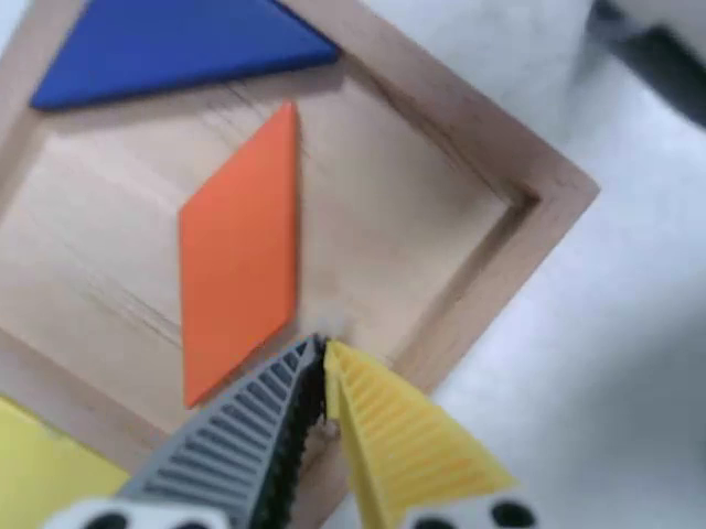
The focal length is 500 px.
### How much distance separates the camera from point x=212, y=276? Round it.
Approx. 5 inches

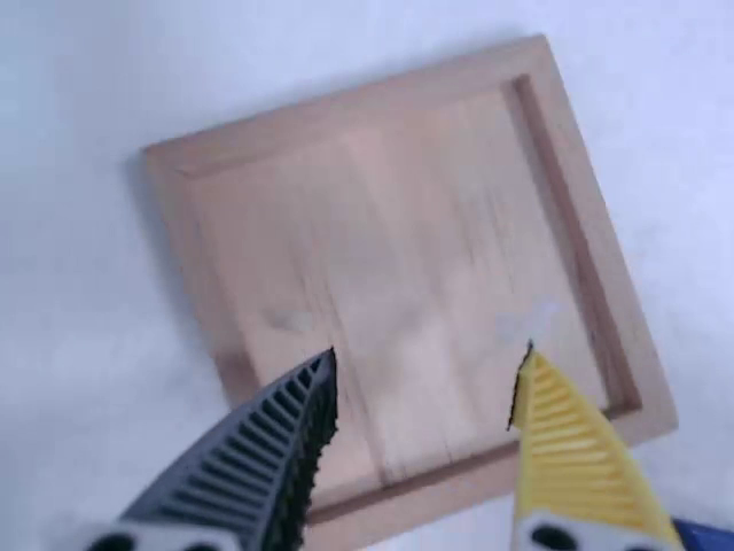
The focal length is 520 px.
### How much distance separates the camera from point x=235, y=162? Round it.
Approx. 6 inches

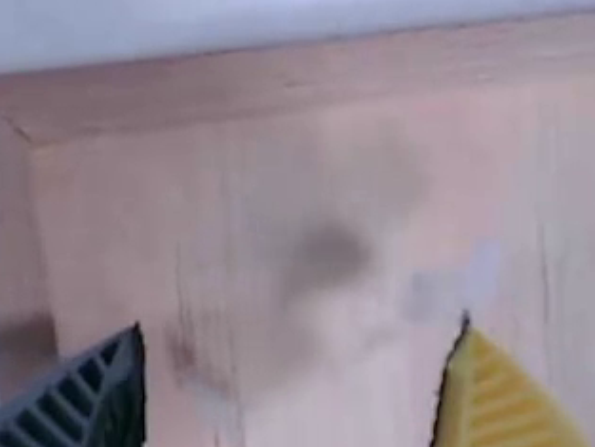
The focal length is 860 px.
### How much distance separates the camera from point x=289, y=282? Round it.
Approx. 6 inches

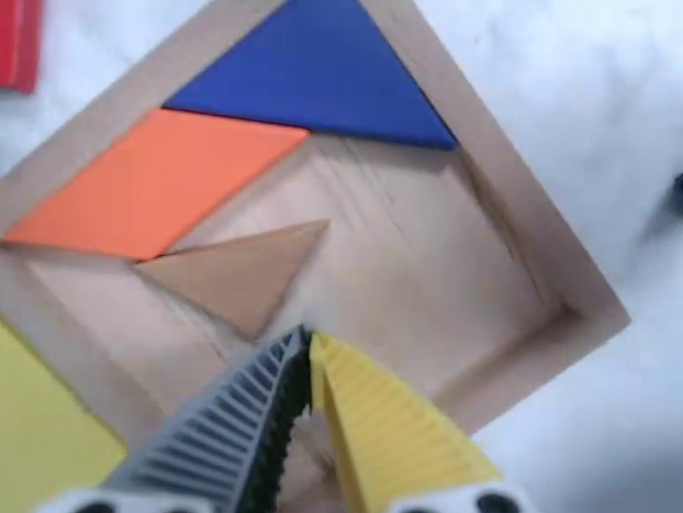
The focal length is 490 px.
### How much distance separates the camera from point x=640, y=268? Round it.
Approx. 5 inches

